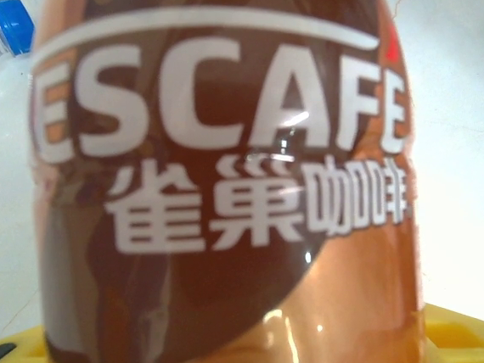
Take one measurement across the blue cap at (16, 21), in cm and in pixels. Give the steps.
Physical span: about 1.7 cm
Edge pixels: (0, 30), (29, 16)
Span in pixels = sqrt((29 - 0)^2 + (30 - 16)^2) = 32 px
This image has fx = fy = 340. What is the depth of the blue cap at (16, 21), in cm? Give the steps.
Depth = focal length * physical span / span in pixels = 340 * 1.7 / 32 = 18.1 cm
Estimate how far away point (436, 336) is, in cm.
7.1
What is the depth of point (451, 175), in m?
0.266
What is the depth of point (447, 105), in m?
0.297
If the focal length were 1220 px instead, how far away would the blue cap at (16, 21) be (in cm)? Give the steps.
Depth = focal length * physical span / span in pixels = 1220 * 1.7 / 32 = 64.8 cm
